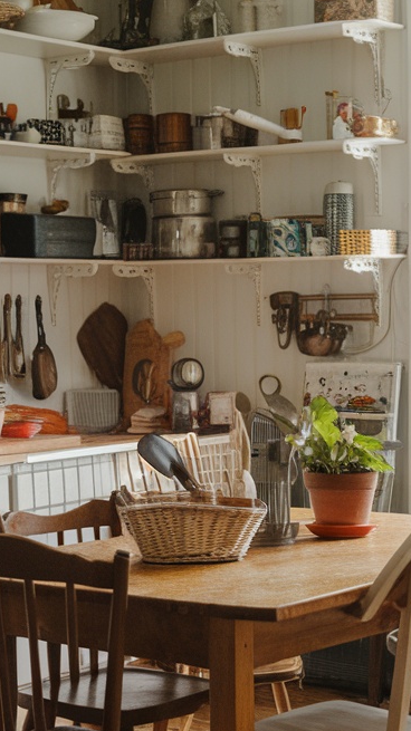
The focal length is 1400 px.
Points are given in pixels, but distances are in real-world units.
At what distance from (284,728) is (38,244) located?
2.60 metres

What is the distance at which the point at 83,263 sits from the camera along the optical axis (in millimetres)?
5343

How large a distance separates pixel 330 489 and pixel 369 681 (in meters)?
1.61

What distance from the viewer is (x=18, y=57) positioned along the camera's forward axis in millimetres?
5297

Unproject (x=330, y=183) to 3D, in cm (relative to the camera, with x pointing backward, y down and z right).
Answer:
(-509, -66, 45)

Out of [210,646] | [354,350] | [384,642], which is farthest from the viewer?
[354,350]

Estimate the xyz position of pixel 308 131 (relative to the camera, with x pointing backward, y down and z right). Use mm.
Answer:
(-5259, -874, 385)

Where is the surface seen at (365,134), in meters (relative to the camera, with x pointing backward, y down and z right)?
(-4.92, -0.81, 0.56)

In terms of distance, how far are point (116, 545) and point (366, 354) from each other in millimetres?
2085

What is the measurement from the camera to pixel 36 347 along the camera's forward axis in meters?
5.29

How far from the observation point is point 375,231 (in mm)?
4891

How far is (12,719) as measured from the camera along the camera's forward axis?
99.9 inches

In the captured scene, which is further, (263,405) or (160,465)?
(263,405)

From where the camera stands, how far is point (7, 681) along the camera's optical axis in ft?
8.25

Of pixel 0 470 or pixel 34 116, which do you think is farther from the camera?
pixel 34 116

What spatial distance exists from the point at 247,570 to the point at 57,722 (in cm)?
146

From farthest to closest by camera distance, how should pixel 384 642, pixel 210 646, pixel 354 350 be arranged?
pixel 354 350
pixel 384 642
pixel 210 646

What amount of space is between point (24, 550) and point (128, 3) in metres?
3.53

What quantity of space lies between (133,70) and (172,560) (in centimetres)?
303

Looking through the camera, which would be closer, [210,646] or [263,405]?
[210,646]

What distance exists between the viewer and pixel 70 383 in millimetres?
5529

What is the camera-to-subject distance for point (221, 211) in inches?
217

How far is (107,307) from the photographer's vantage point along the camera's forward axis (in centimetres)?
569
